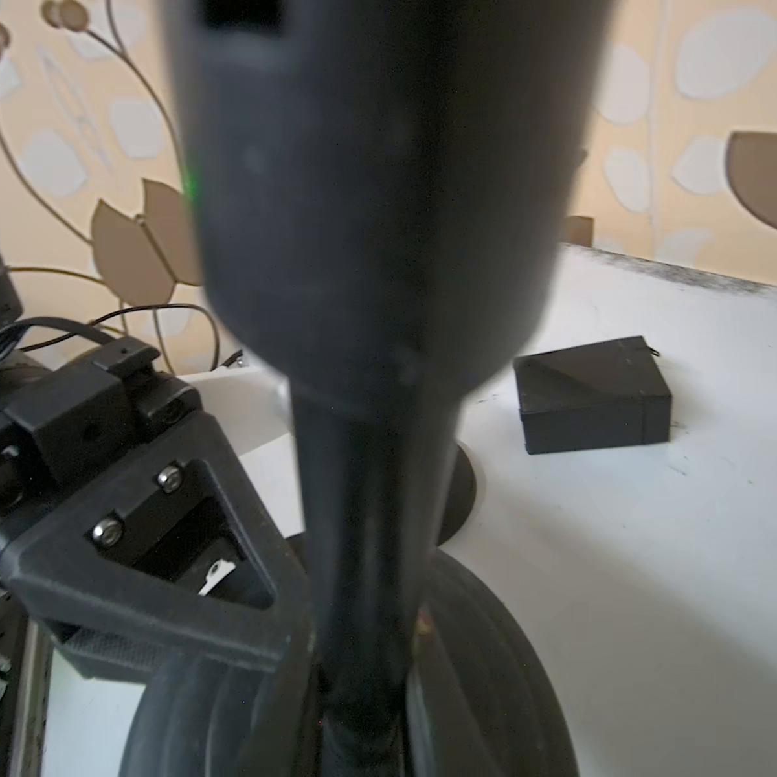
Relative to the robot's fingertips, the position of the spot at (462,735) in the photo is lower.
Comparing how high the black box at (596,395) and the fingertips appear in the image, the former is higher.
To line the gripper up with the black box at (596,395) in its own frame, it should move 17.8cm right and 6.6cm down.
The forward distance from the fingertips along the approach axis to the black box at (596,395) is 22.5cm.
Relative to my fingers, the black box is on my right.
